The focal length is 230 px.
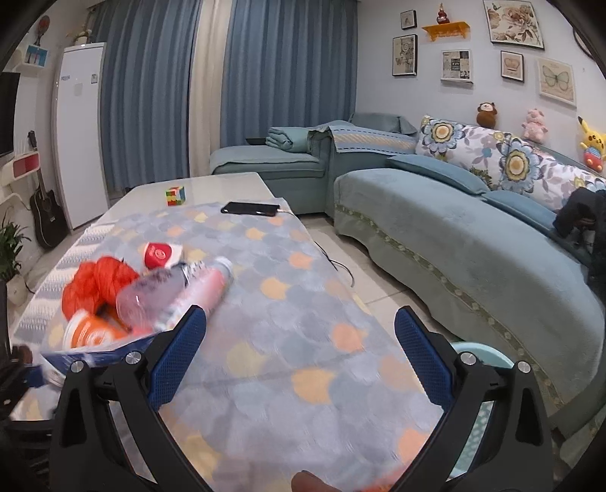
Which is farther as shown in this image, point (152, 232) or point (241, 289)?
point (152, 232)

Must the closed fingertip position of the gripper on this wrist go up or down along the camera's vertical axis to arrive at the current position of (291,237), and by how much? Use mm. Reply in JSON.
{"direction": "up", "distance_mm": 55}

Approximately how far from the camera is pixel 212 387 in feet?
0.68

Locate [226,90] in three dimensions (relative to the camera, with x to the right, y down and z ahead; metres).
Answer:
(-0.754, -1.533, 1.835)

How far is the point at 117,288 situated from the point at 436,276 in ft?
3.02

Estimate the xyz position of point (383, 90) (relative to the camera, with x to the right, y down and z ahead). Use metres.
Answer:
(0.816, -1.572, 1.878)

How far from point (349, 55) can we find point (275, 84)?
3.325ft

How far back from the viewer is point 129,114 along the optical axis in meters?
1.51

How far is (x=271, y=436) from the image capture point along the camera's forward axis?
16.5cm

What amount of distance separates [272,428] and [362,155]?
1.38m

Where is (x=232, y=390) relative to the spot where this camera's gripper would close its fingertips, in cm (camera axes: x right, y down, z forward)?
(-7.6, 11.9, 7.8)

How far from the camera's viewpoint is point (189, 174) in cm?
207.0

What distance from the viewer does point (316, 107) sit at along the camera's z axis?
221.9 centimetres

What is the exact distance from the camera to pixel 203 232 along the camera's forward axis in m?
0.53

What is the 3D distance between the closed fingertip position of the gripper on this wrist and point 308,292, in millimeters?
237

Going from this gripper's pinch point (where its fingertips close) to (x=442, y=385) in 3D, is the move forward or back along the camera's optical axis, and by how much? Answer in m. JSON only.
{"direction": "back", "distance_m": 0.070}

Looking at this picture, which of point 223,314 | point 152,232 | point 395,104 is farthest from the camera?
point 395,104

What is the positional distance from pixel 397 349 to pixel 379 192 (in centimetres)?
86.8

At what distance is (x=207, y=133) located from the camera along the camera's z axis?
77.29 inches

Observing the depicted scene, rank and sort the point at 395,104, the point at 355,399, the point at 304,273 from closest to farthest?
the point at 355,399
the point at 304,273
the point at 395,104

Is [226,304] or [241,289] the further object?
[241,289]

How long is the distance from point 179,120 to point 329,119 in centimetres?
161.2

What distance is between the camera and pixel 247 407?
19.1cm

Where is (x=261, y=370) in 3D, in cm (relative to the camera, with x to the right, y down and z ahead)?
(-4.6, 14.2, 23.5)

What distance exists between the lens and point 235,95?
6.211ft

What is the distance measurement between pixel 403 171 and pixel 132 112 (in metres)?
2.42

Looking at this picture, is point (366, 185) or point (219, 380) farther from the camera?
point (366, 185)
